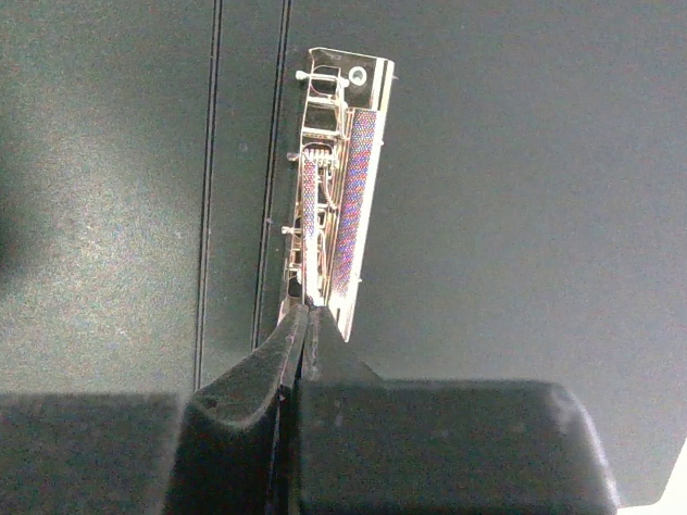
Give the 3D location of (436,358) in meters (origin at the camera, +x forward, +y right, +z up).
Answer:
(0.195, 0.038, -0.041)

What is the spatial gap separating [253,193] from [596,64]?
0.431 feet

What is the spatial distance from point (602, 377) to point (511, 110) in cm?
13.8

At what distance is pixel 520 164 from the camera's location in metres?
0.176

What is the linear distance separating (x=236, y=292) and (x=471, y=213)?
91 millimetres

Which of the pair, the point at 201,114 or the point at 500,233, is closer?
the point at 201,114

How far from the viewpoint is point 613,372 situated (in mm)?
226

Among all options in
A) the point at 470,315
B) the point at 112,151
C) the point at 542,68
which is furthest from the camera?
the point at 470,315

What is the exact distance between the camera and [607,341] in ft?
0.715

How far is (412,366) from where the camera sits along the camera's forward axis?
0.193 m

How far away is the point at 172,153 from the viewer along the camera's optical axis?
143mm

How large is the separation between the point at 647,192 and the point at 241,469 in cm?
20.6

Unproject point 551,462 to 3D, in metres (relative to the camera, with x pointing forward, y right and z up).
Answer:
(0.031, 0.014, -0.013)

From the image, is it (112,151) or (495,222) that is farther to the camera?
(495,222)

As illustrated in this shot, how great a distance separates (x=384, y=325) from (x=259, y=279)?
5.2cm

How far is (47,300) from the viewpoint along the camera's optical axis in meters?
0.147

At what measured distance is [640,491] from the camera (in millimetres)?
262

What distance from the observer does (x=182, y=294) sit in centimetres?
15.8

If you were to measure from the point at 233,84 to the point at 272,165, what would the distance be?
27 mm

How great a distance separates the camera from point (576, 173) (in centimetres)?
18.4

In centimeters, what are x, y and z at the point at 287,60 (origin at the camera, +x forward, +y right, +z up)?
(14.3, -1.7, 6.0)

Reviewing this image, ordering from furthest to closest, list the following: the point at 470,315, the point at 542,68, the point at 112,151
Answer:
the point at 470,315
the point at 542,68
the point at 112,151

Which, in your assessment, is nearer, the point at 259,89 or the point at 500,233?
the point at 259,89
